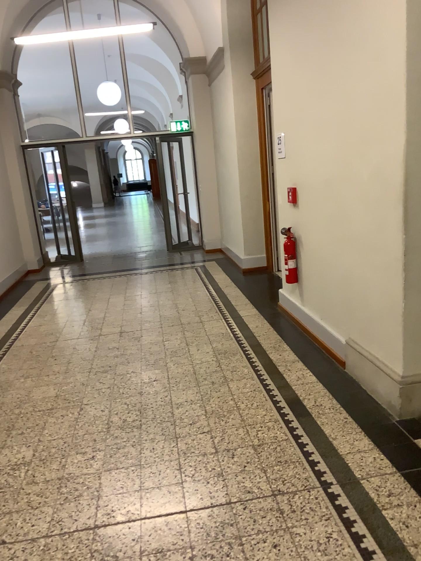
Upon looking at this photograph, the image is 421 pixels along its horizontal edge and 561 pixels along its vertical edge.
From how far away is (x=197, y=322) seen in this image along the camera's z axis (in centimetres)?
462

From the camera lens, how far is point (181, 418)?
112 inches

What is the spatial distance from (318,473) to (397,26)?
7.17ft

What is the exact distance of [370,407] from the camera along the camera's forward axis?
9.09 feet

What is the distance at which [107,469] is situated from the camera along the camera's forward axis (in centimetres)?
242

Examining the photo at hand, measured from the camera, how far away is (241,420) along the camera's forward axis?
2.76 meters

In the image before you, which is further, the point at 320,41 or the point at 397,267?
the point at 320,41

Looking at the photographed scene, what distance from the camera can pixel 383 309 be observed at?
2670 mm

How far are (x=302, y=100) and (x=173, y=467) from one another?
9.12 ft

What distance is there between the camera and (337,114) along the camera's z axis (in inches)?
118

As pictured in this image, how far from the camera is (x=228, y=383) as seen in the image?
3268 mm

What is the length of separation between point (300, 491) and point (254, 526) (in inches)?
11.6

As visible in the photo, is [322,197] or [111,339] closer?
[322,197]

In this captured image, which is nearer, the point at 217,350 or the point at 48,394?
the point at 48,394

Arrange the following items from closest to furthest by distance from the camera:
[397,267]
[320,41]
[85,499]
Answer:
1. [85,499]
2. [397,267]
3. [320,41]

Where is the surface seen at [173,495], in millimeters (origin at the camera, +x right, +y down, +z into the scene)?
(-178, 1014, 2180)

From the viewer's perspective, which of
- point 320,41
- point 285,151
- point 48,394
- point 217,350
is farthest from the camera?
point 285,151

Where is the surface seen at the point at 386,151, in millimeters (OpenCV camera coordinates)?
(926, -678, 2471)

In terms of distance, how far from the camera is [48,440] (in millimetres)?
2727

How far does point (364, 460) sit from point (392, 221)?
123 centimetres

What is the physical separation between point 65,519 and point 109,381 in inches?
55.7

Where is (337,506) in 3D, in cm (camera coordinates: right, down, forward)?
(55, 98, 201)

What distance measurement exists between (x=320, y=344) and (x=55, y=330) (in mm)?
2618
